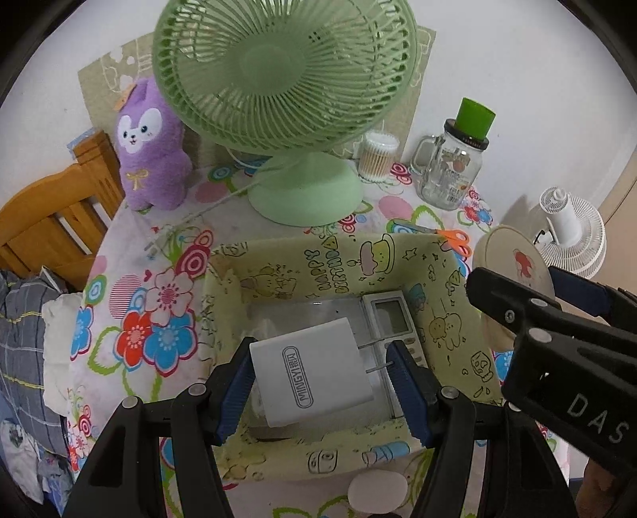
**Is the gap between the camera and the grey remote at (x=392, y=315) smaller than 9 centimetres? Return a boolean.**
false

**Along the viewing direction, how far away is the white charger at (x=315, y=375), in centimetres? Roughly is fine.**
About 9 centimetres from the camera.

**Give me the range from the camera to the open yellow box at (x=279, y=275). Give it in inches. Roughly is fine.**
8 inches.

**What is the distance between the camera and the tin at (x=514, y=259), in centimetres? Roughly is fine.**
Estimated at 11 centimetres.

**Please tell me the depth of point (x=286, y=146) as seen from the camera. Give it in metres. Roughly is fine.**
0.20 metres.

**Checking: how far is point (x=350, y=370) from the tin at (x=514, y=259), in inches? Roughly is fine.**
~4 inches

